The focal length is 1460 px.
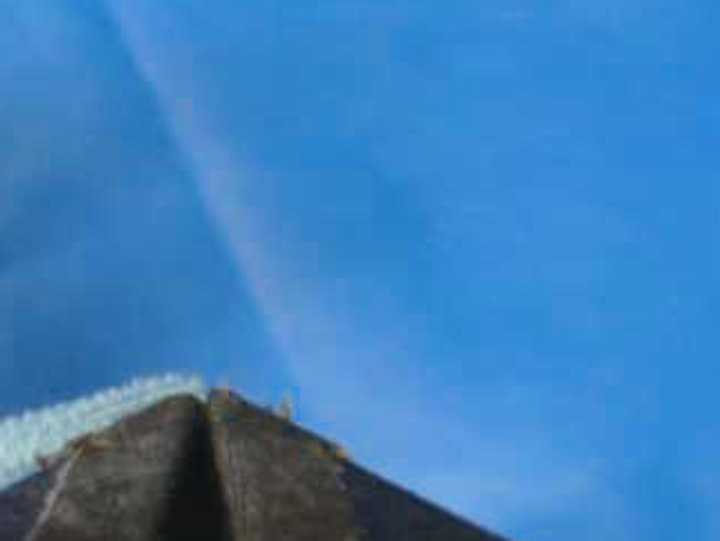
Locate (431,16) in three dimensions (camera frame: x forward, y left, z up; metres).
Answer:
(0.343, -0.016, 0.058)

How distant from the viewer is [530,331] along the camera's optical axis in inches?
12.83

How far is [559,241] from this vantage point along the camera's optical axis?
0.334 metres

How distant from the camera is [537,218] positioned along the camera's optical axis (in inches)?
13.16

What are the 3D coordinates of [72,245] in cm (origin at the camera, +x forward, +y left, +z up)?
(30.9, 6.1, 0.5)

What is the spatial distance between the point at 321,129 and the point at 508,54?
48 millimetres

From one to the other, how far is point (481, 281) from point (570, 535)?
2.30 inches

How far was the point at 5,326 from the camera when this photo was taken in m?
0.301

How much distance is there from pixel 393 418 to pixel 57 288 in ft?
0.252

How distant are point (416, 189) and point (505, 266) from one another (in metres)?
0.026

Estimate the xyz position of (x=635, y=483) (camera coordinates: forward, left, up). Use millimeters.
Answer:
(319, -59, -46)

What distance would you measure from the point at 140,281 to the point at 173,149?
31mm

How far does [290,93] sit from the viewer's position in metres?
0.329

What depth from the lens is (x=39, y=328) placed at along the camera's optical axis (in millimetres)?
302

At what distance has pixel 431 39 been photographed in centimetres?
34.1

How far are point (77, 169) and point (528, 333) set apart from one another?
0.105 m

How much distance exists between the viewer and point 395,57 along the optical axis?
338 millimetres

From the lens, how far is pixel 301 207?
322 mm
